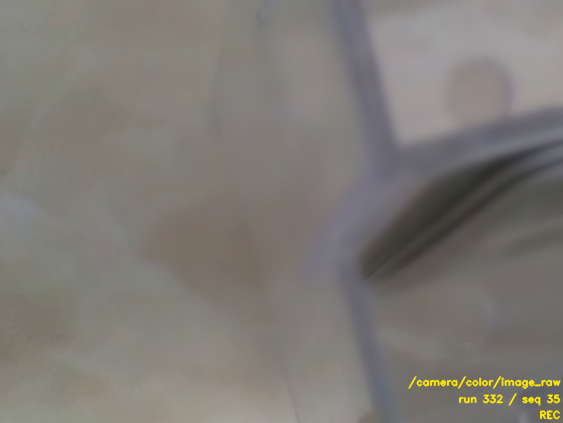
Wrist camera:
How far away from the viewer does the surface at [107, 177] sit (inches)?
5.5

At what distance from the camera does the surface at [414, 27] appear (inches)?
5.6

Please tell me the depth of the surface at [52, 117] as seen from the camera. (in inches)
5.4

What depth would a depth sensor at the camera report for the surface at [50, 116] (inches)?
5.4

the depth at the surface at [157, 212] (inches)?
5.5

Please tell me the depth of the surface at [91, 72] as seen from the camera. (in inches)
5.5

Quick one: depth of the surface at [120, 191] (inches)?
5.5

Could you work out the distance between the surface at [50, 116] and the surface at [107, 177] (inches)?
0.5

